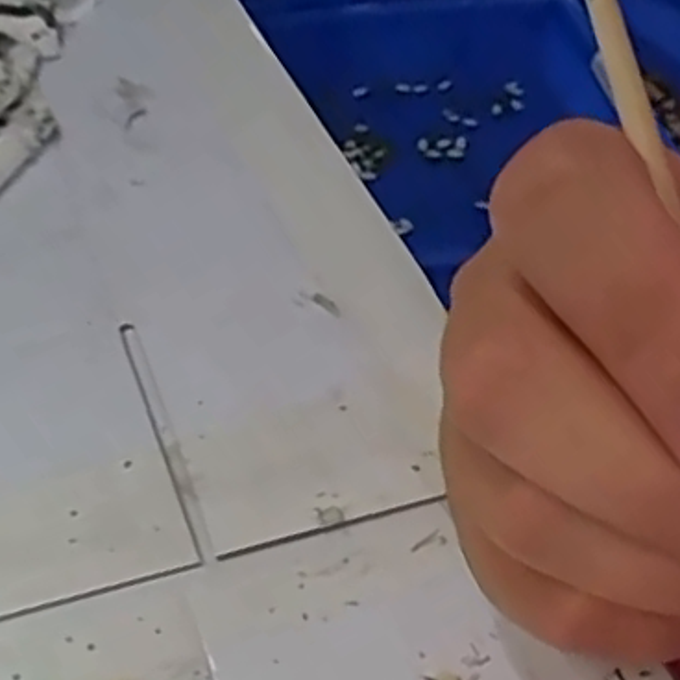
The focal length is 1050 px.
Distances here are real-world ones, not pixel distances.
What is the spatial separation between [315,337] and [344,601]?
0.080m

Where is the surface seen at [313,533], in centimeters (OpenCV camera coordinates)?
(-0.5, 4.0, 21.2)

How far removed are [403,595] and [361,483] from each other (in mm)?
29

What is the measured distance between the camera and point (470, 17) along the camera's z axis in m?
0.988

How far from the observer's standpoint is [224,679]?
186mm

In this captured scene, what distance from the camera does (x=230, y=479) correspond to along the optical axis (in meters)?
0.223

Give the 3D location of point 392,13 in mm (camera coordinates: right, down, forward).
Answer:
(51, -294, 1042)

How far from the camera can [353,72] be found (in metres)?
0.977

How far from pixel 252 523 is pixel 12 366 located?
0.261 ft

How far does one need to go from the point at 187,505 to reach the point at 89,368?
2.16 inches

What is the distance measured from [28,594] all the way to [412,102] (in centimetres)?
83.2

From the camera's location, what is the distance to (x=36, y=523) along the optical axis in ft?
0.698

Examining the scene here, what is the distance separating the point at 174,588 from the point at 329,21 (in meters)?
0.861

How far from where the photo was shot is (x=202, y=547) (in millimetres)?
209

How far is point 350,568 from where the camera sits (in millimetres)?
206

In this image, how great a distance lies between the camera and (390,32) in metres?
1.016

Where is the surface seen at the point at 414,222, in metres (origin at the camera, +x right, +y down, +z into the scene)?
(0.059, -0.087, 0.844)

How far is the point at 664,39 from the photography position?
1147mm
